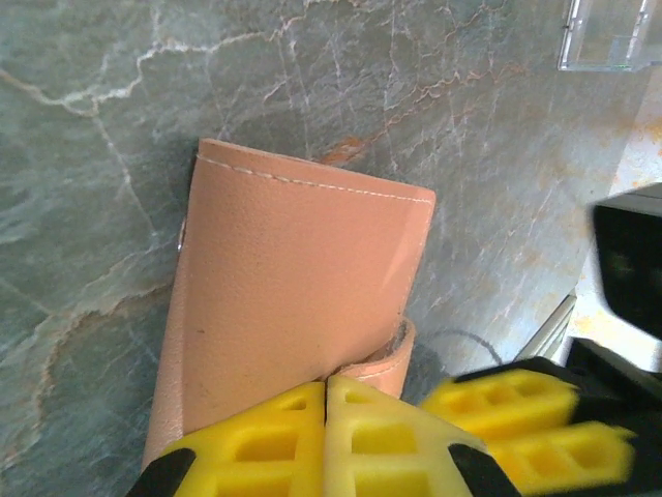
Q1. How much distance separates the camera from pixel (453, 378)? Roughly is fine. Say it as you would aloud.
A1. Six inches.

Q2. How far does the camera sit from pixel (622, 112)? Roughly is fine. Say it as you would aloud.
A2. Fifteen inches.

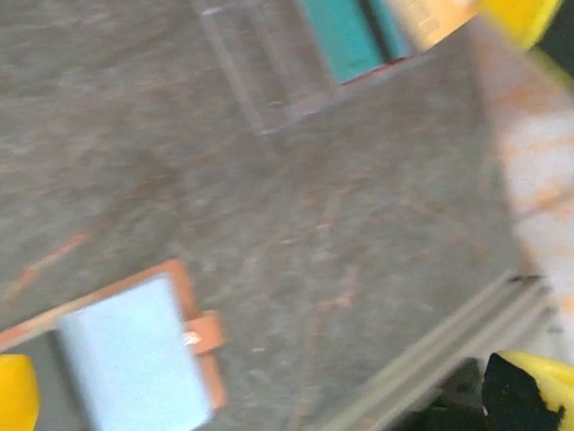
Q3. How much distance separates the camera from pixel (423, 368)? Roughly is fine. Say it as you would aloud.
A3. Twenty inches.

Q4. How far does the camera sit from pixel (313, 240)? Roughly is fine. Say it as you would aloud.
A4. Sixteen inches.

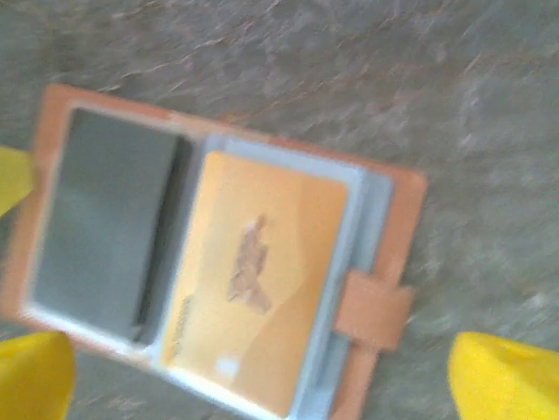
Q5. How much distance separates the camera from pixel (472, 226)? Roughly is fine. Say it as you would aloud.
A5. Six inches.

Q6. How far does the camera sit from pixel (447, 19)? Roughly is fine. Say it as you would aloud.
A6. Six inches.

